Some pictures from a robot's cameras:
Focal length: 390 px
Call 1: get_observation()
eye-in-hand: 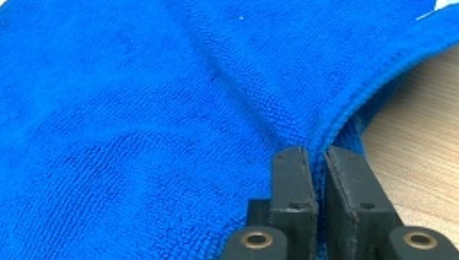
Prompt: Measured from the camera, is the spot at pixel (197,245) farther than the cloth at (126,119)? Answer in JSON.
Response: {"estimate": false}

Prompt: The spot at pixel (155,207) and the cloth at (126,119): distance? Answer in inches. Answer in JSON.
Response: {"estimate_in": 2.1}

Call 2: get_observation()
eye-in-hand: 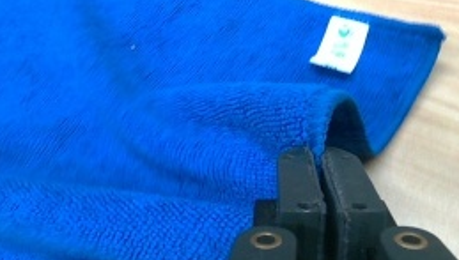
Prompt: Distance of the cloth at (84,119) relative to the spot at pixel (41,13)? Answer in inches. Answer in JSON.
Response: {"estimate_in": 3.7}

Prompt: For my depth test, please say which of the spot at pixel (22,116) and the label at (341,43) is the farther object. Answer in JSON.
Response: {"estimate": "spot at pixel (22,116)"}

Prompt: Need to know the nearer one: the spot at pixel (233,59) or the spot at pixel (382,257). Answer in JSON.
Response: {"estimate": "spot at pixel (382,257)"}

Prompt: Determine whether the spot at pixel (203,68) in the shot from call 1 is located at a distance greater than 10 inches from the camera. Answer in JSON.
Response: {"estimate": false}

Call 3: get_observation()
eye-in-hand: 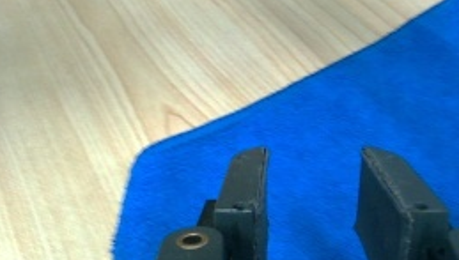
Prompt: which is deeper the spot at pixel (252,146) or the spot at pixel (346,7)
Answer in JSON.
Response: {"estimate": "spot at pixel (346,7)"}

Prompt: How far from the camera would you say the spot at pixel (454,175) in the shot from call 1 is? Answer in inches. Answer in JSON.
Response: {"estimate_in": 5.6}

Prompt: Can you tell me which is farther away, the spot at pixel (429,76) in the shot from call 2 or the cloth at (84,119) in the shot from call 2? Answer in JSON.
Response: {"estimate": "cloth at (84,119) in the shot from call 2"}

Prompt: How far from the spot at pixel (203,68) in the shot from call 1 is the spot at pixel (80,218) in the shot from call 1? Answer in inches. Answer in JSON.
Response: {"estimate_in": 3.5}

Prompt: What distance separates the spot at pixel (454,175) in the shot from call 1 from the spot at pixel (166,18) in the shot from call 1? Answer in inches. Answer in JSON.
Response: {"estimate_in": 6.6}

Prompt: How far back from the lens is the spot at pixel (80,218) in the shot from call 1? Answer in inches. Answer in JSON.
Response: {"estimate_in": 6.1}

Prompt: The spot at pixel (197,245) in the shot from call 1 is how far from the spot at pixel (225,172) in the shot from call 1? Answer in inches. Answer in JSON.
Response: {"estimate_in": 1.6}

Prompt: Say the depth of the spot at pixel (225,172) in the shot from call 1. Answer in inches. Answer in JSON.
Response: {"estimate_in": 6.4}

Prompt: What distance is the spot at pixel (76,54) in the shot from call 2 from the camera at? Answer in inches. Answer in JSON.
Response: {"estimate_in": 9.2}

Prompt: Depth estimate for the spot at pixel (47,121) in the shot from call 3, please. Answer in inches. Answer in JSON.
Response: {"estimate_in": 7.6}

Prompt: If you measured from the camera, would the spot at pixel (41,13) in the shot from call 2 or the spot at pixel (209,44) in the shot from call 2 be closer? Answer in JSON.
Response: {"estimate": "spot at pixel (209,44) in the shot from call 2"}

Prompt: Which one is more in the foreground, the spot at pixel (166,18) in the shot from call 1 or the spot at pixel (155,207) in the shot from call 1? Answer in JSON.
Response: {"estimate": "spot at pixel (155,207) in the shot from call 1"}

